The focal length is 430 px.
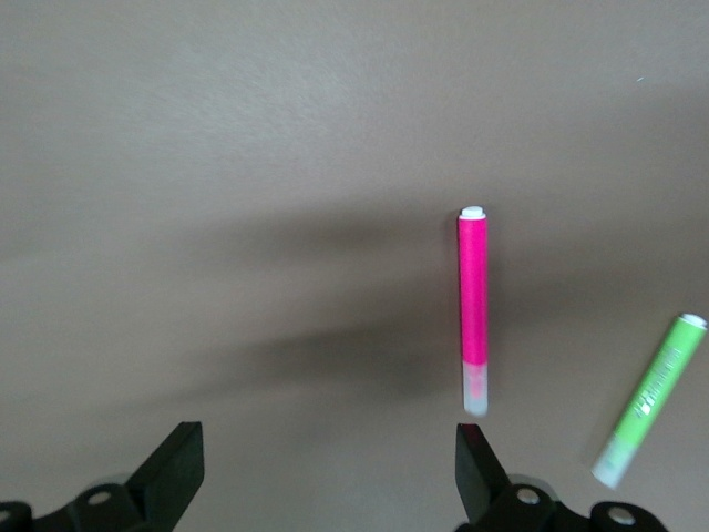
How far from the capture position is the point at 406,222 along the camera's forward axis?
0.818 ft

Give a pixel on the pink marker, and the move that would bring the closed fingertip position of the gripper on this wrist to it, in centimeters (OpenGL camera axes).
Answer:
[473,309], offset (8.0, 3.9, -9.4)

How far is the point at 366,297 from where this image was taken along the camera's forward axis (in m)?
0.259

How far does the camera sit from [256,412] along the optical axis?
271 millimetres

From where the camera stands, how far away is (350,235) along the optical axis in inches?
9.77

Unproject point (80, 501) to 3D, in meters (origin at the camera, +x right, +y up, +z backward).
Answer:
(-0.067, -0.056, -0.103)

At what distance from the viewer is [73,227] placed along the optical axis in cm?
23.3

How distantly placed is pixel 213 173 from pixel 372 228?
0.305 feet

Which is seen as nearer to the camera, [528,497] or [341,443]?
[528,497]

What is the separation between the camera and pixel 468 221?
24.3cm

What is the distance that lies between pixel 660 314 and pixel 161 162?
32.1cm

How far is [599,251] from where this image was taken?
10.44 inches

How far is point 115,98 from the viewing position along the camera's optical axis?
21.8 centimetres

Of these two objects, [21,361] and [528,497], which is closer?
[528,497]

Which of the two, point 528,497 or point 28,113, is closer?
point 528,497

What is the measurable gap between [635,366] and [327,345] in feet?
0.688

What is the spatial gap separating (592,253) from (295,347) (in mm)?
193

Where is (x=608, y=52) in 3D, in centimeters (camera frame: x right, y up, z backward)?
(13.9, 12.1, -23.5)
